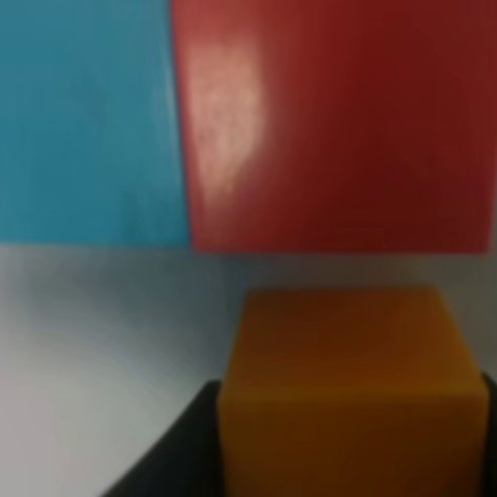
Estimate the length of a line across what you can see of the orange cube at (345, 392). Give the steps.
True span ≈ 4.0 cm
Edge pixels: (221, 392), (487, 392)
Apparent span = 487 − 221 = 266 px
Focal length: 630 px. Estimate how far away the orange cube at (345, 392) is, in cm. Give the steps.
Distance from the camera = focal length × true span / apparent span = 630 × 4.0 / 266 = 9.5 cm
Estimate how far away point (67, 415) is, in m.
0.145
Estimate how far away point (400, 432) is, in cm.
9.6
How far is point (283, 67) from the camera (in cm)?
7.7
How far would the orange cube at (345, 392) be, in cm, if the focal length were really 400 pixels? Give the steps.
Distance from the camera = focal length × true span / apparent span = 400 × 4.0 / 266 = 6.0 cm
